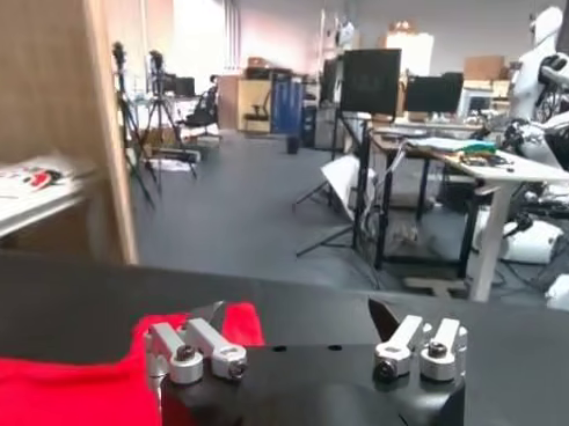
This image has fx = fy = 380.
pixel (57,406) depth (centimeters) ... 32.4
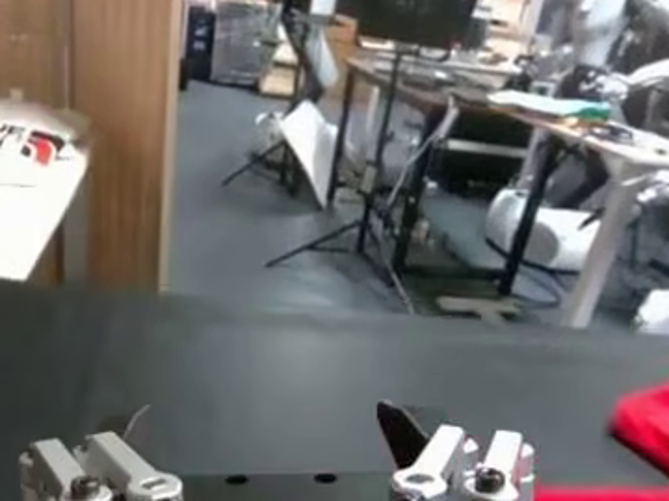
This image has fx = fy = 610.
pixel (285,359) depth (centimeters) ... 49.5
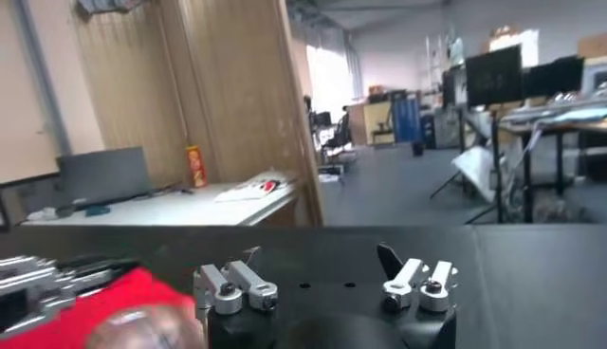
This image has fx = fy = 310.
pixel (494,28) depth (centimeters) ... 594.1
